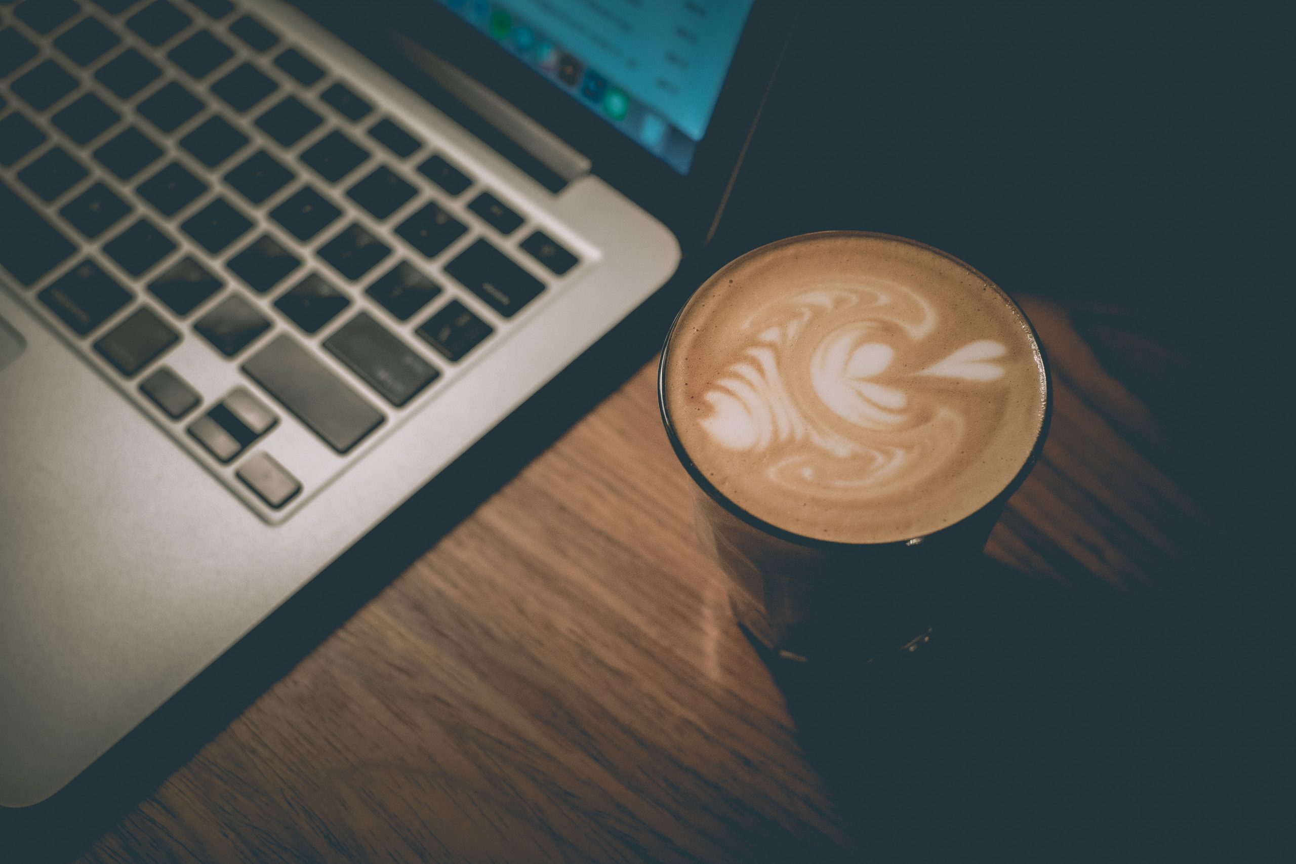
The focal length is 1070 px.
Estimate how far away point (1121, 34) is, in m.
0.302
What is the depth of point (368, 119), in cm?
34.0
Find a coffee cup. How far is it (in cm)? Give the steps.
Position in the image: (849, 433)
Edges: (838, 654), (861, 235)
Size in the image = √((861 - 838)² + (654 - 235)²) = 420 px
True size ≈ 10.3 cm
Depth = focal length · true size / size in the image = 1070 · 10.3 / 420 = 26.2 cm
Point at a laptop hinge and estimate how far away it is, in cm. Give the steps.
Position in the image: (495, 110)
Edges: (387, 33), (583, 175)
Size in the image = √((583 - 387)² + (175 - 33)²) = 242 px
True size ≈ 7.7 cm
Depth = focal length · true size / size in the image = 1070 · 7.7 / 242 = 34.0 cm
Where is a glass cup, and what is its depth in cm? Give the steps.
Position in the image: (844, 574)
Edges: (700, 543), (980, 570)
Size in the image = √((980 - 700)² + (570 - 543)²) = 281 px
True size ≈ 7.0 cm
Depth = focal length · true size / size in the image = 1070 · 7.0 / 281 = 26.7 cm
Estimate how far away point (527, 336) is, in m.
0.305
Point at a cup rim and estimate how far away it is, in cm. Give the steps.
Position in the image: (820, 540)
Edges: (657, 408), (1050, 408)
Size in the image = 1050 - 657 = 393 px
True size ≈ 8.7 cm
Depth = focal length · true size / size in the image = 1070 · 8.7 / 393 = 23.7 cm
